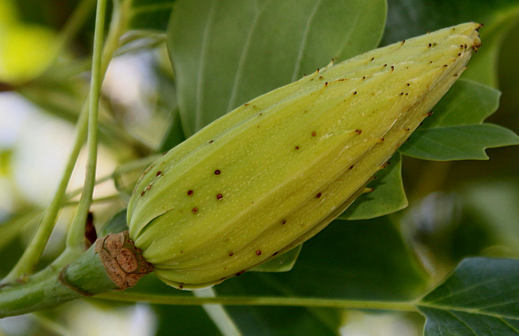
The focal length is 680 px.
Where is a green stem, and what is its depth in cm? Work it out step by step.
Position in the image: (262, 301)
Edge pixels: (96, 297), (414, 306)
Size in the image = sqrt((414 - 96)^2 + (306 - 297)^2) = 318 px
Actual size: about 5.0 cm
Distance from the camera = focal length * actual size / size in the image = 680 * 5.0 / 318 = 10.7 cm
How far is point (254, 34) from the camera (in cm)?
10.6
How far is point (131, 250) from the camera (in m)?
0.084
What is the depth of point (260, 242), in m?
0.082
